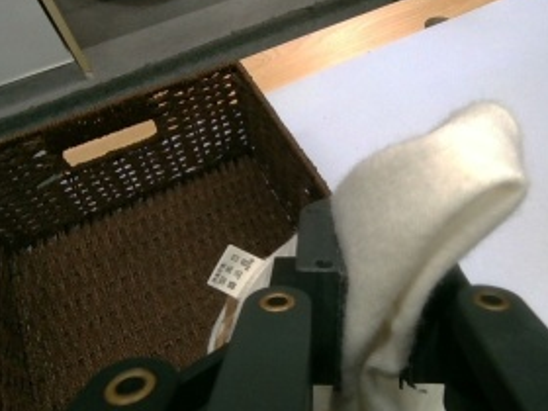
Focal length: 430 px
The spot at pixel (274, 159) to the spot at pixel (85, 47), how far?
A. 13.7 inches
B. 28.0 inches
C. 57.6 inches
-> C. 57.6 inches
Kindly provide the distance between the spot at pixel (210, 188) and the spot at pixel (179, 57).
A. 16.1 inches
B. 27.9 inches
C. 48.4 inches
D. 9.3 inches
-> C. 48.4 inches
Looking at this photo, what's the depth of the spot at pixel (63, 38)?
A. 16.9 inches
B. 54.2 inches
C. 97.0 inches
D. 30.3 inches
-> B. 54.2 inches
Nearer to camera: the spot at pixel (179, 57), or the spot at pixel (484, 91)?
A. the spot at pixel (484, 91)
B. the spot at pixel (179, 57)
-> A. the spot at pixel (484, 91)
Is the spot at pixel (274, 159) at a shallower depth than the spot at pixel (85, 47)?
A. No
B. Yes
-> B. Yes
